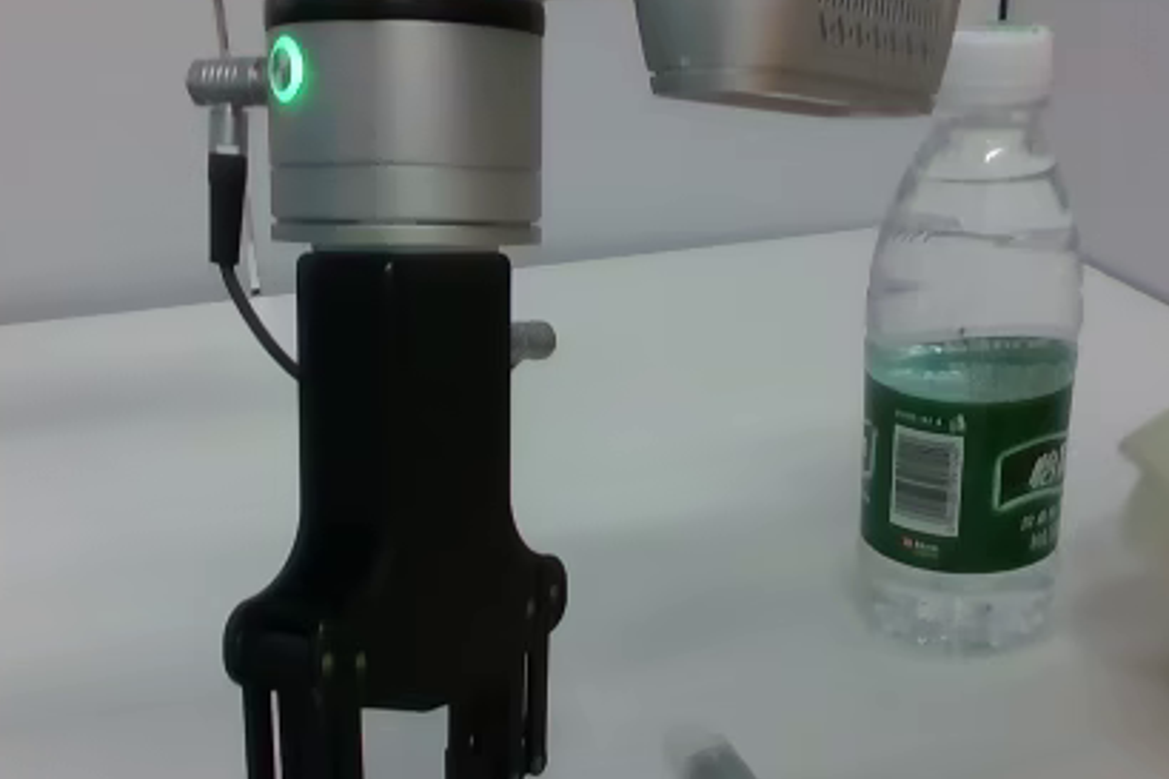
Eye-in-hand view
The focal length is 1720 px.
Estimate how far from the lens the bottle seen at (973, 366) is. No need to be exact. approx. 48 centimetres
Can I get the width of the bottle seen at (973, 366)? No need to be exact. approx. 6 centimetres
